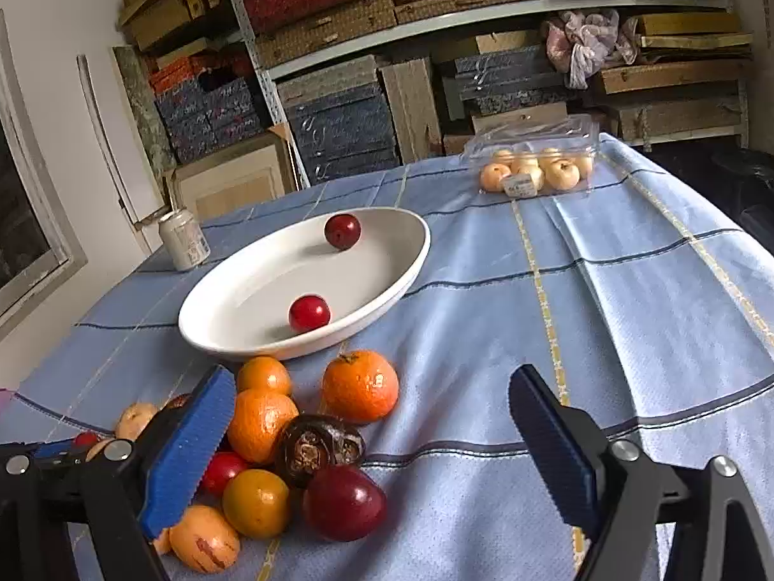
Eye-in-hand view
**Question:** For grasp planning: is the width of the orange seen at x=361, y=381 more than 0.02 meters?
a) Yes b) No
**Answer:** a

**Question:** Pretend the robot grabs the orange seen at x=361, y=381 and brings it to the white oval plate seen at x=233, y=314. Does the gripper carry it left or right in the frame?
a) right b) left
**Answer:** b

**Question:** When the dark fruit seen at x=343, y=504 is moved over to the white oval plate seen at x=233, y=314, does it end up farther from the camera or closer to it?
a) farther b) closer
**Answer:** a

**Question:** The white oval plate seen at x=233, y=314 is where the orange seen at x=361, y=381 needs to go. Does it have to move closer to the camera or farther from the camera?
a) closer b) farther
**Answer:** b

**Question:** In the image, going from the dark fruit seen at x=343, y=504 to the orange seen at x=361, y=381, is the direction up or down?
a) down b) up
**Answer:** b

**Question:** With respect to the picture, does the white oval plate seen at x=233, y=314 head down or up to reach the dark fruit seen at x=343, y=504?
a) down b) up
**Answer:** a

